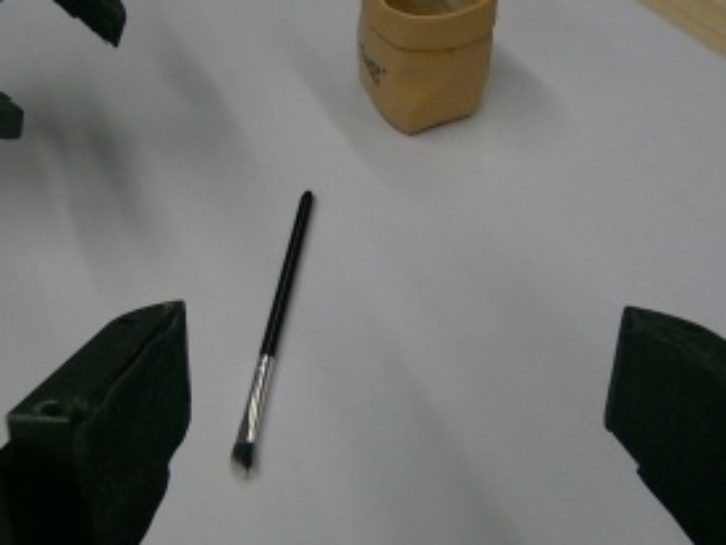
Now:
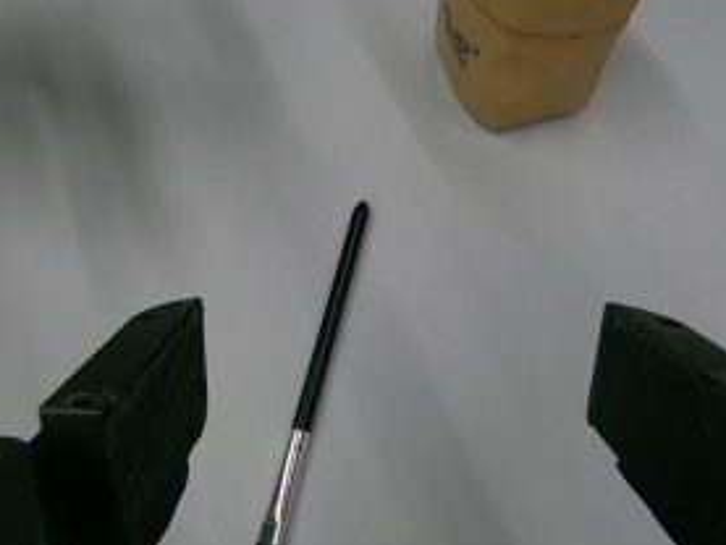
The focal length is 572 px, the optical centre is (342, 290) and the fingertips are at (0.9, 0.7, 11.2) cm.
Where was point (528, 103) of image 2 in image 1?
[430, 106]
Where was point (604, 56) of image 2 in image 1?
[484, 65]
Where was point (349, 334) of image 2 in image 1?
[300, 304]
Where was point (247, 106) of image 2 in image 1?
[211, 134]
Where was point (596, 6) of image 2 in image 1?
[462, 24]
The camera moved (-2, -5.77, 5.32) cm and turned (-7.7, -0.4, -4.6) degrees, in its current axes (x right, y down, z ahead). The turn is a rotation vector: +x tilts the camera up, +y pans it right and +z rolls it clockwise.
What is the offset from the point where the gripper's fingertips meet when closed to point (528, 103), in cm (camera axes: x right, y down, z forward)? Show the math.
Match in image 1: (430, 106)
Lens distortion: small
With the camera's turn undone = (430, 106) rotated by (7.7, 0.4, 4.6) degrees = (457, 25)
Disparity in y = 25 - 103 = -78 px
Pixels from centre = 25 - 290 = -265 px
Depth = (focal length * move down - pixels from centre * move ahead) / disparity = (572 * (-5.77) - (-265) * 5.32) / (-78) = (-3300.44 - (-1409.8)) / (-78) = -1890.64 / (-78) = 24.2 cm
Right of the camera = (x - centre x) * depth / focal length = (528 - 342) * 24.2 / 572 = 7.9 cm
Down from the camera = (y - centre y) * depth / focal length = (103 - 290) * 24.2 / 572 = -7.9 cm
Offset = (right, down, depth) - fingertips = (7.9, -7.9, 24.2) - (0.9, 0.7, 11.2) = (7.0, -8.6, 13.0) cm
Between the fingers? no
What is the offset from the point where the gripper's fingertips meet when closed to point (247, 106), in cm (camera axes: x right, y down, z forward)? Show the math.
Match in image 1: (211, 134)
Lens distortion: small
With the camera's turn undone = (211, 134) rotated by (7.7, 0.4, 4.6) degrees = (226, 38)
Disparity in y = 38 - 106 = -68 px
Pixels from centre = 38 - 290 = -252 px
Depth = (focal length * move down - pixels from centre * move ahead) / disparity = (572 * (-5.77) - (-252) * 5.32) / (-68) = (-3300.44 - (-1340.64)) / (-68) = -1959.8 / (-68) = 28.8 cm
Right of the camera = (x - centre x) * depth / focal length = (247 - 342) * 28.8 / 572 = -4.8 cm
Down from the camera = (y - centre y) * depth / focal length = (106 - 290) * 28.8 / 572 = -9.3 cm
Offset = (right, down, depth) - fingertips = (-4.8, -9.3, 28.8) - (0.9, 0.7, 11.2) = (-5.7, -10.0, 17.6) cm
Between the fingers? no
